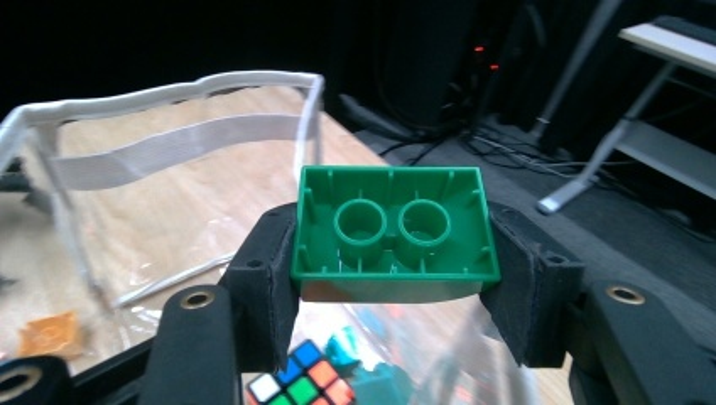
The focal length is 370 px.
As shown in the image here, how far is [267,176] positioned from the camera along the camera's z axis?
49.1cm

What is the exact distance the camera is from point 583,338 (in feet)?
0.207

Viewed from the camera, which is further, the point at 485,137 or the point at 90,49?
the point at 485,137

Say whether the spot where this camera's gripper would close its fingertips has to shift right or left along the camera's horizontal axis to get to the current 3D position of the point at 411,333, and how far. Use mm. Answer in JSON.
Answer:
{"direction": "right", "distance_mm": 44}

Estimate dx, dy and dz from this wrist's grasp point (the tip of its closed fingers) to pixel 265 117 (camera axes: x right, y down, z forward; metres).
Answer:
(-0.082, -0.075, 0.183)

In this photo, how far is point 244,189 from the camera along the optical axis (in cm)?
46.3

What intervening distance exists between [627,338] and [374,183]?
55 mm

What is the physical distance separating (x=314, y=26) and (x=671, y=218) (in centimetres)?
180.9

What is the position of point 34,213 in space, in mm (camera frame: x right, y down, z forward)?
(-343, 12, 387)

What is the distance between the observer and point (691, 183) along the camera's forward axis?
4.727 ft

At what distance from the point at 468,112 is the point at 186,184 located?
1598 millimetres

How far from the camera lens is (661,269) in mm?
1421

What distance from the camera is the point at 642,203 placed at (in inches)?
68.01

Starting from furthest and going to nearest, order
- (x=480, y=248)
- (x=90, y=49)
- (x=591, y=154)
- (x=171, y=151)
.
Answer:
(x=591, y=154), (x=90, y=49), (x=171, y=151), (x=480, y=248)

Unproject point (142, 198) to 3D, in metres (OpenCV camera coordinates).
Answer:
(-0.251, -0.005, 0.427)

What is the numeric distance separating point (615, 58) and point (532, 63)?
1.168ft

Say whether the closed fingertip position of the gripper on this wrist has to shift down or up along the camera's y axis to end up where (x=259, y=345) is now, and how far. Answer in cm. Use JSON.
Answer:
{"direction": "down", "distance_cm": 2.1}

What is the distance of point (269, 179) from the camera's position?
486 millimetres

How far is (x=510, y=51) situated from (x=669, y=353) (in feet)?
4.868

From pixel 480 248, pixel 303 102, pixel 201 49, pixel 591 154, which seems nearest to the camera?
pixel 480 248

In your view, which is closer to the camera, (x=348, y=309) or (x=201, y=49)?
(x=348, y=309)

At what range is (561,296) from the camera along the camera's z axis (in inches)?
2.63

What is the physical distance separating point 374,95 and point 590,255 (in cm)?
111.2

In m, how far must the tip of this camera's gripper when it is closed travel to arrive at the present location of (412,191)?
0.025

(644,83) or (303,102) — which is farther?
(644,83)

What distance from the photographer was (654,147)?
1.493 metres

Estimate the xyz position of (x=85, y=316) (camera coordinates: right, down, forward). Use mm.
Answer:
(-237, 99, 317)
